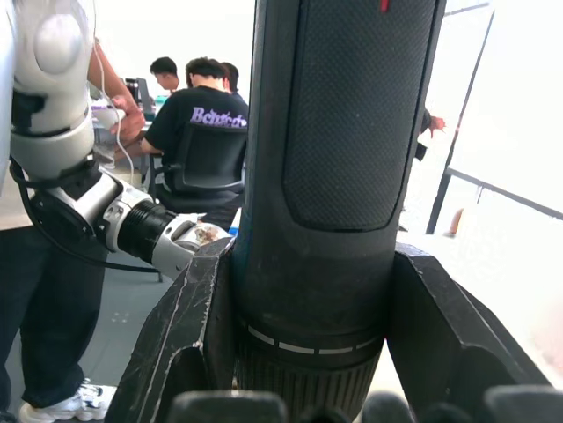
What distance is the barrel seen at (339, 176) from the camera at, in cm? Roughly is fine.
6 centimeters or so.

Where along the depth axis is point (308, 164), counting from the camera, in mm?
Point (308, 164) sits about 64 millimeters away.

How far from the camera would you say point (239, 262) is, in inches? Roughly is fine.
About 3 inches from the camera.

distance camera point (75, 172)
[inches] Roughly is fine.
Roughly 12 inches from the viewpoint.

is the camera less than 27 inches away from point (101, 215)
yes

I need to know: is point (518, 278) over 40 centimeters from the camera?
yes

